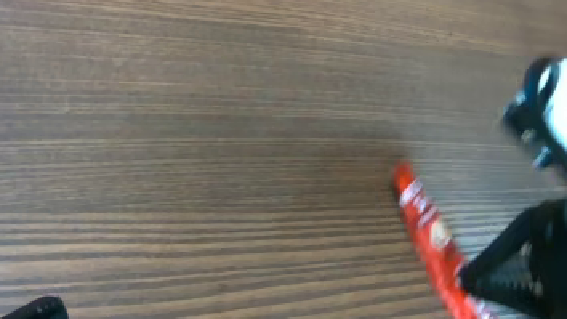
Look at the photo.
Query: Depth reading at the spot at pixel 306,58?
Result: 0.346 metres
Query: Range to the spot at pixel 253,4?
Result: 0.346 metres
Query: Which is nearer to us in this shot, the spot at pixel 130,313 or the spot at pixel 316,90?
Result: the spot at pixel 130,313
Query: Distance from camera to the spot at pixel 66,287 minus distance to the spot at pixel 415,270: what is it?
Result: -0.067 metres
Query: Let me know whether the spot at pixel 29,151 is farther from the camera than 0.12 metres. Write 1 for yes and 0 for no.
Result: 1
